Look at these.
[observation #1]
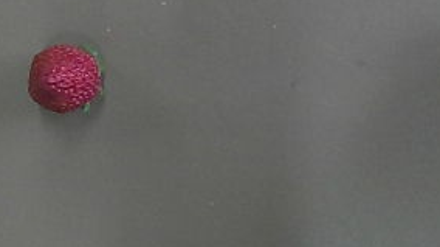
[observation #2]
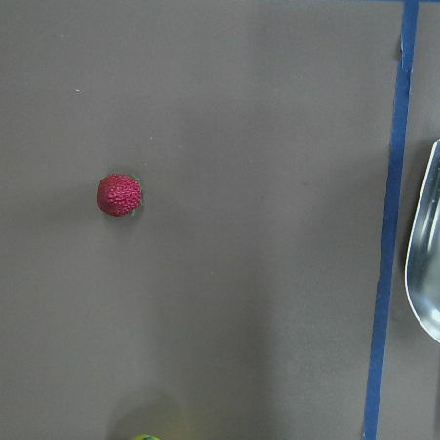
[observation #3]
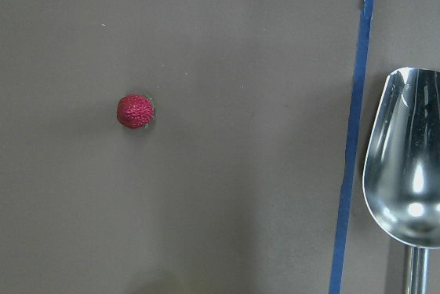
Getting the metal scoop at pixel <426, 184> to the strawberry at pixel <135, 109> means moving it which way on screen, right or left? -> left
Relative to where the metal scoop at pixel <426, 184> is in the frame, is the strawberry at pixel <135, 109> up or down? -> up
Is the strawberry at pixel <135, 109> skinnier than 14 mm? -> no
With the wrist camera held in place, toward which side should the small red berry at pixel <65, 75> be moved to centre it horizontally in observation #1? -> right
